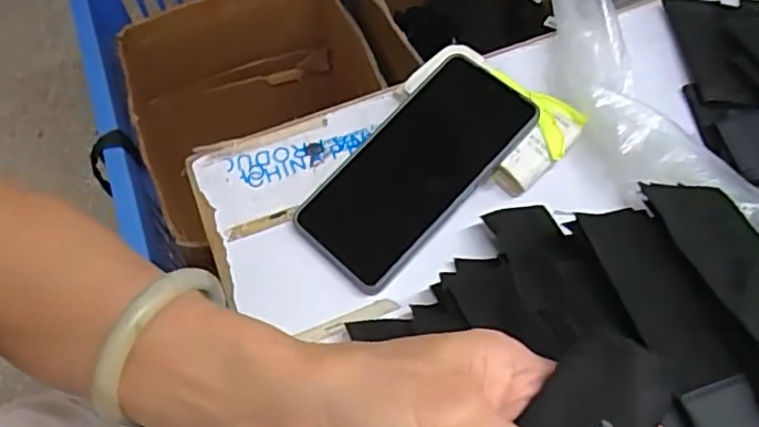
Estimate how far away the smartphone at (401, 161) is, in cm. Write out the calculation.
Opposite edges: (501, 81), (330, 262)
Actual size parallel to the image plane ≈ 16.8 cm
Size in pixels = √((501 - 330)² + (262 - 81)²) = 249 px
Focal length ≈ 630 px
Depth = focal length × actual size / size in pixels = 630 × 16.8 / 249 = 42.5 cm
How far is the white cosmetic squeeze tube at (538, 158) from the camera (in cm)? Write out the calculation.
Opposite edges: (570, 118), (503, 190)
Actual size parallel to the image plane ≈ 6.7 cm
Size in pixels = √((570 - 503)² + (190 - 118)²) = 98 px
Depth = focal length × actual size / size in pixels = 630 × 6.7 / 98 = 43.1 cm
